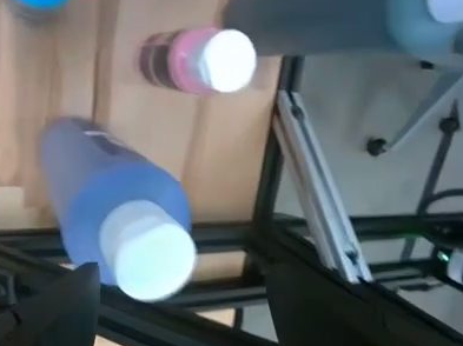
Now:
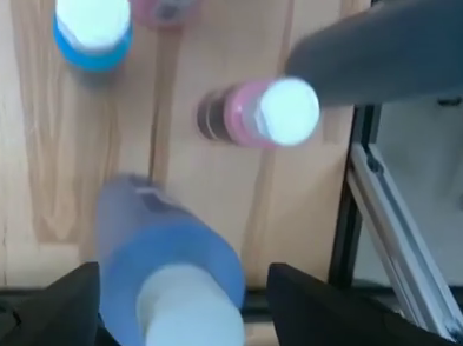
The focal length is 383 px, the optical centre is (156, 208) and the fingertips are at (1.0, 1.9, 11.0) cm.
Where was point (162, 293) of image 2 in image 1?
[122, 228]
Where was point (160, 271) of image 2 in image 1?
[119, 208]
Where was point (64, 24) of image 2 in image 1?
out of view
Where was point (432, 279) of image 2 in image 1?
[337, 212]
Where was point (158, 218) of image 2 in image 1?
[111, 160]
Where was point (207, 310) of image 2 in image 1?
[163, 240]
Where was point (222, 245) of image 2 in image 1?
[172, 183]
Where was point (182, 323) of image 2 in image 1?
[143, 253]
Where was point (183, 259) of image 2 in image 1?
[137, 197]
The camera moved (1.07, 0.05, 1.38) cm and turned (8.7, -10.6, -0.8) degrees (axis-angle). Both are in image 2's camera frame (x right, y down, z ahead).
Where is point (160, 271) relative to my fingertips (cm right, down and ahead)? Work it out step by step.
Match in image 1: (119, 208)
Lens distortion: small
Corrected for the turn = (119, 208) rotated by (-8.7, 10.6, 0.8) degrees = (190, 267)
Disparity in x = 190 - 160 = 30 px
Pixels from centre = 190 - 156 = 34 px
Depth = (focal length · move right - pixels from centre · move ahead) / disparity = (383 · 1.07 - 34 · 1.38) / 30 = (409.81 - 46.92) / 30 = 362.89 / 30 = 12.1 cm
Right of the camera = (x - centre x) · depth / focal length = (160 - 156) · 12.1 / 383 = 0.1 cm
Down from the camera = (y - centre y) · depth / focal length = (271 - 208) · 12.1 / 383 = 2.0 cm
Offset = (right, down, depth) - fingertips = (0.1, 2.0, 12.1) - (1.0, 1.9, 11.0) = (-0.9, 0.1, 1.1) cm
Would closing now pinch that exact spot? maybe
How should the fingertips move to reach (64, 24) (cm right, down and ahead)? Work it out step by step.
Match in image 1: out of view, so can't triangulate
Depth by eye ≈ 13.9 cm
Right of the camera = (x - centre x) · depth / focal length = (64 - 156) · 13.9 / 383 = -3.3 cm
Down from the camera = (y - centre y) · depth / focal length = (24 - 208) · 13.9 / 383 = -6.7 cm
Offset = (right, down, depth) - fingertips = (-3.3, -6.7, 13.9) - (1.0, 1.9, 11.0) = (-4.3, -8.6, 2.9) cm
Would closing now pinch that exact spot? no
